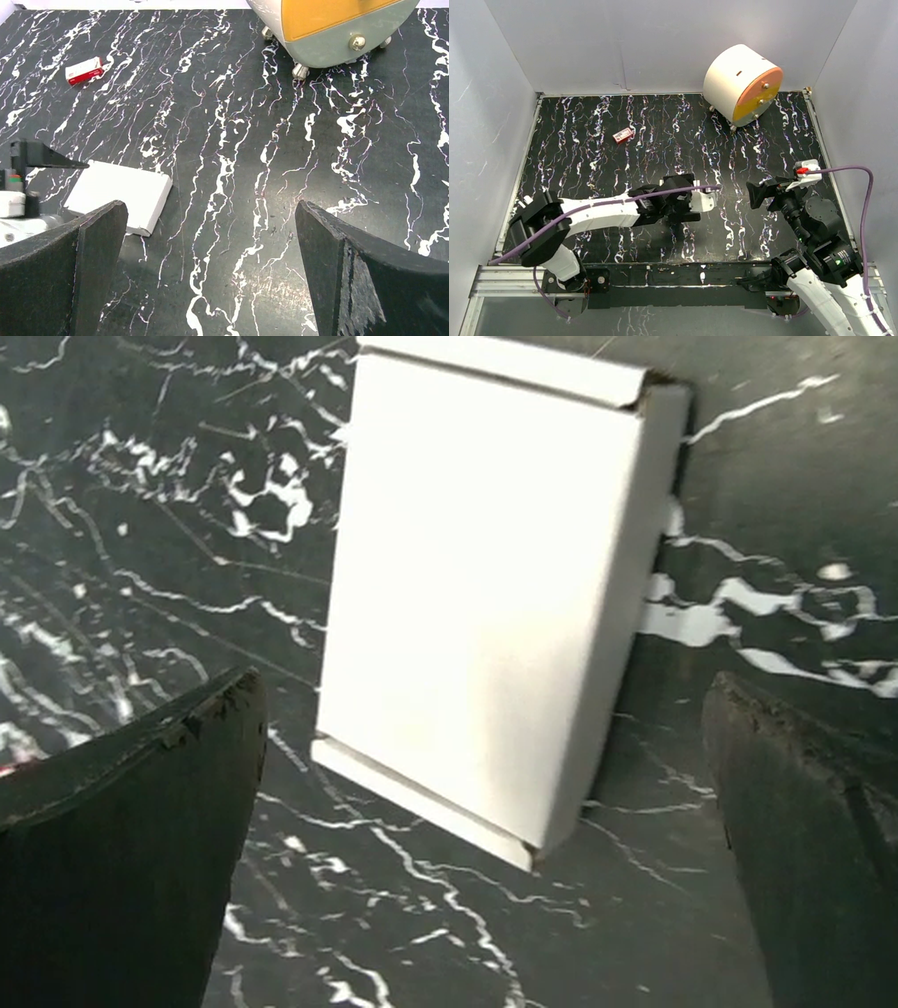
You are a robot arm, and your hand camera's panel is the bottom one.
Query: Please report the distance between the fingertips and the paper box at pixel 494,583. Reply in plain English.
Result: The straight-line distance between the gripper tips and the paper box at pixel 494,583 is 0.045 meters.
